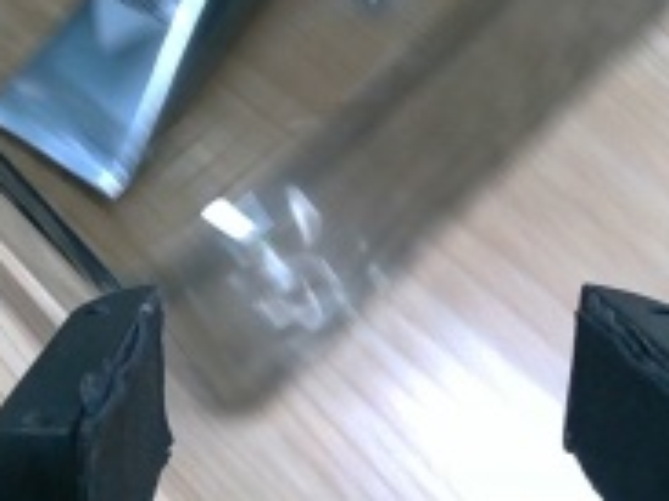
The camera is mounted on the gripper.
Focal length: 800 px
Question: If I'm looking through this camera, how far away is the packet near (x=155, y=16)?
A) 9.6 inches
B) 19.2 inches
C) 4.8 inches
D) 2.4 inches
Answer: A

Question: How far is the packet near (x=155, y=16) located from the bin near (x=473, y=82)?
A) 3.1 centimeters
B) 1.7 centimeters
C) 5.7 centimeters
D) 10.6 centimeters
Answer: D

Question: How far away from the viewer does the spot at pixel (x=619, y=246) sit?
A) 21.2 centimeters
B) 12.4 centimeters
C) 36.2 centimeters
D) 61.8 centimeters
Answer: A

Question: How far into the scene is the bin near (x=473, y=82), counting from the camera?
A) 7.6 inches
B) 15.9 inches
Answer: A

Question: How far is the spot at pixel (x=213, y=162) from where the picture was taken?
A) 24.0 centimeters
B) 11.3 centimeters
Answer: A

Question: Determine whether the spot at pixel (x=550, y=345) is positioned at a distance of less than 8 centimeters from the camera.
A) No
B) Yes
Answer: A

